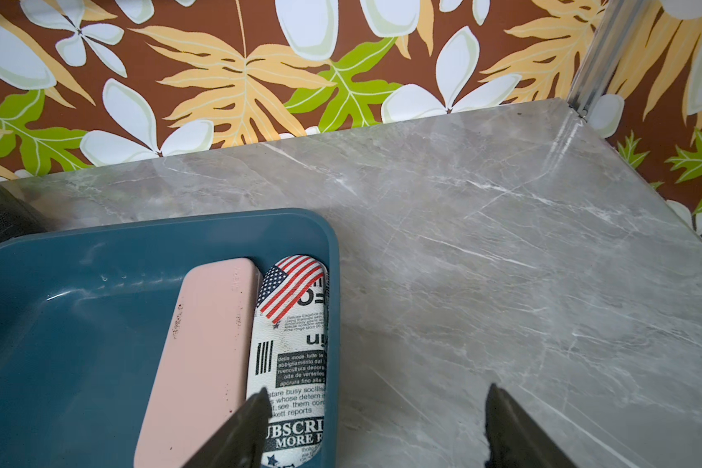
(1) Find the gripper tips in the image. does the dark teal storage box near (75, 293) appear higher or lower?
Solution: higher
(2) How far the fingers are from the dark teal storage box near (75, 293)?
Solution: 37.9 centimeters
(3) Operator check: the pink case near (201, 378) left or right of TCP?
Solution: left
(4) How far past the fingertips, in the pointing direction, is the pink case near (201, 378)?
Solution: 8.9 centimeters
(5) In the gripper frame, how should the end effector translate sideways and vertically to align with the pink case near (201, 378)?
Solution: left 13.3 centimeters; down 9.3 centimeters
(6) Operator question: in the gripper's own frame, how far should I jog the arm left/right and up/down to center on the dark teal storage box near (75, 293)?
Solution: left 32.0 centimeters; down 8.7 centimeters
